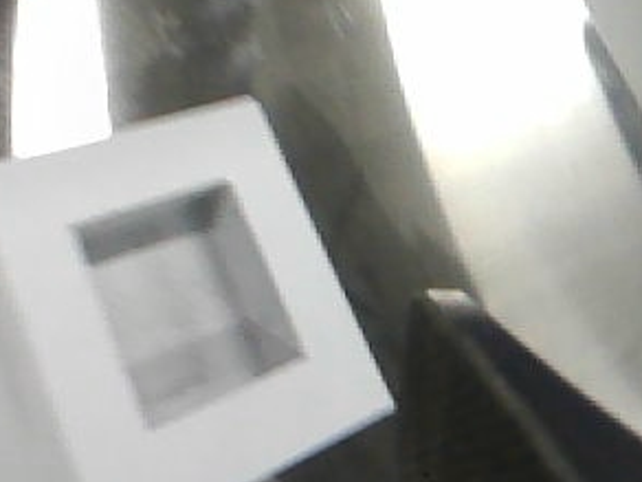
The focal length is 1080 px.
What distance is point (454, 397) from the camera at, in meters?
0.110 m
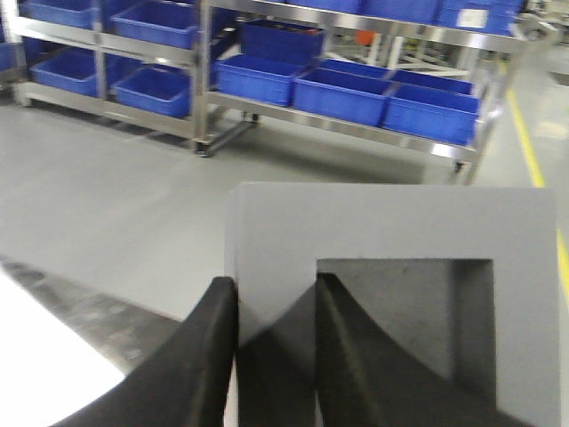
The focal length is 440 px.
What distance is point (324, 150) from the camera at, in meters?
2.883 m
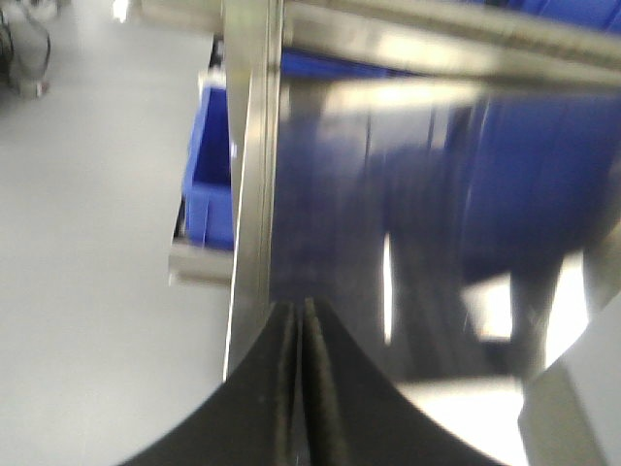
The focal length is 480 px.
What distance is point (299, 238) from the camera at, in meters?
0.379 m
